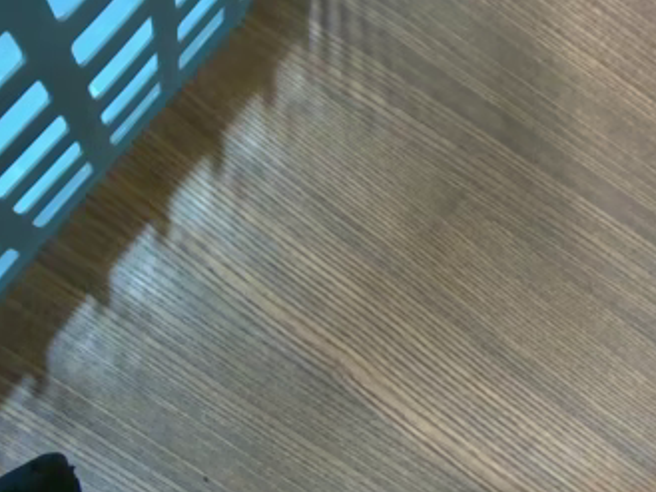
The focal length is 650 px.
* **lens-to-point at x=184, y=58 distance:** 0.243 m
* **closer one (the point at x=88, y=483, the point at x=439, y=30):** the point at x=88, y=483
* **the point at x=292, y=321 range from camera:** 0.274 m
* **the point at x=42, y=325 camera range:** 0.267 m
